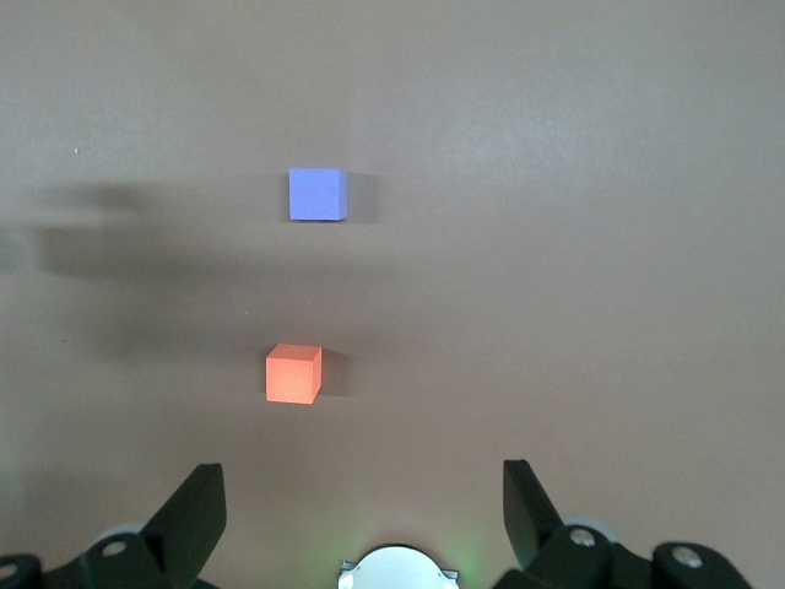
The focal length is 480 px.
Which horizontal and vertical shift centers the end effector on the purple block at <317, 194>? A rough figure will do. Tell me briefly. Correction is 3 inches to the left and 5 inches up.
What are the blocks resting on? The blocks are resting on a plain grey surface.
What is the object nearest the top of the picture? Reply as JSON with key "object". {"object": "blue block"}
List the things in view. two blocks, black gripper fingers, white rounded part, grey surface
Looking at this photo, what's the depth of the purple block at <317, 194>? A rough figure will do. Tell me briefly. I'd say 22 inches.
